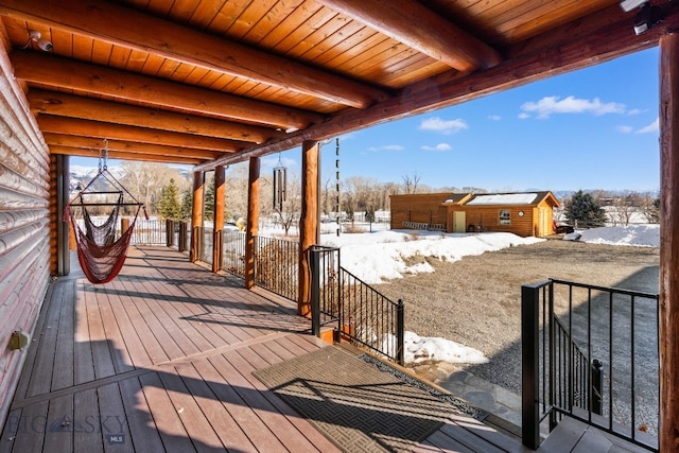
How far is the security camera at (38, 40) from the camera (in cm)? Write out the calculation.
Edge pixels: (24, 45), (53, 50)
Physical size ≈ 19.5 cm
Size in the image = √((53 − 24)² + (50 − 45)²) = 29 px
Focal length ≈ 330 px
Distance from the camera = focal length × physical size / size in the image = 330 × 19.5 / 29 = 221.9 cm
